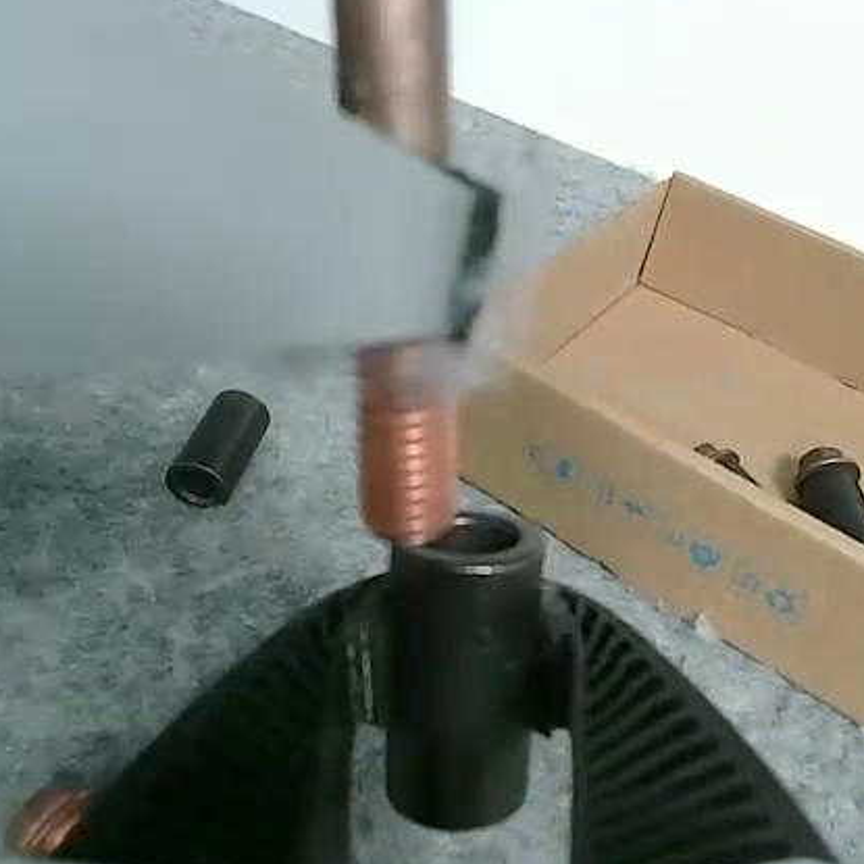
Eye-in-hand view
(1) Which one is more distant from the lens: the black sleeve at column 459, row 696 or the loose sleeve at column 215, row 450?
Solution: The loose sleeve.
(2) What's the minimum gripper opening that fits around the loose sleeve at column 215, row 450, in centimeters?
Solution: Approx. 2cm.
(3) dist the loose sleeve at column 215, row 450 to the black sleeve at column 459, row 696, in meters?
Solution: Approx. 0.17m.
